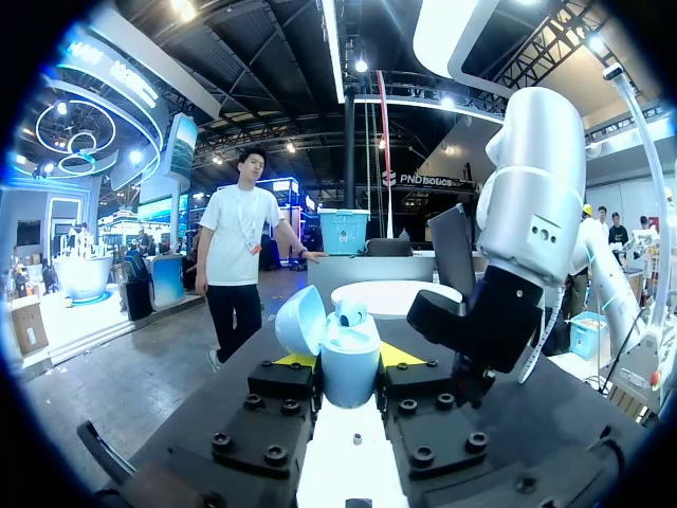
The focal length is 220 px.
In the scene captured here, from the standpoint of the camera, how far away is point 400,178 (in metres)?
5.101

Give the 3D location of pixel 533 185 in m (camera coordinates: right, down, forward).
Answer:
(0.142, -0.056, 0.120)

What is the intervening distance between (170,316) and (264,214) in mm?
2429

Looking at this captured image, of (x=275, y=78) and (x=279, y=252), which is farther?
(x=279, y=252)

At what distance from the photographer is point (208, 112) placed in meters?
2.543

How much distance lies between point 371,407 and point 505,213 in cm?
28.8

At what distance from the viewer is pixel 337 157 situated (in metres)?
5.575

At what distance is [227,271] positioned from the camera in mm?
1137

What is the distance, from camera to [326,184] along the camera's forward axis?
19.273 feet

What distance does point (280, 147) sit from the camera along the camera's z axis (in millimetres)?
5343

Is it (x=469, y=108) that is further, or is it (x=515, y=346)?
(x=469, y=108)

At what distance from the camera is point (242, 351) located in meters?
0.429

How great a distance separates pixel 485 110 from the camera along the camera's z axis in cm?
249.2

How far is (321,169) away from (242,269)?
207.21 inches

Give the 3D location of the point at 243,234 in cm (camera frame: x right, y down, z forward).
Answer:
(-59.0, -13.9, 115.1)

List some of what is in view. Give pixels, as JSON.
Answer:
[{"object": "light-blue earbud case", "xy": [349, 365]}, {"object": "lid", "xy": [298, 321]}]

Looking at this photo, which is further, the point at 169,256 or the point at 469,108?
the point at 469,108

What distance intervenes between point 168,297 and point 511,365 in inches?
137.51
